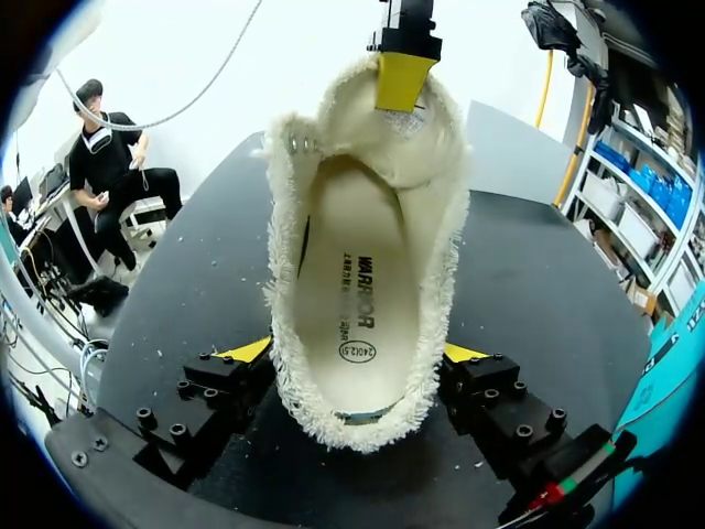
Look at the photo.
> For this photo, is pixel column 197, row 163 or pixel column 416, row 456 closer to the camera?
Pixel column 416, row 456
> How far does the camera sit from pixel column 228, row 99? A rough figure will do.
42 inches
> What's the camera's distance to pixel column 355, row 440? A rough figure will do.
3 inches
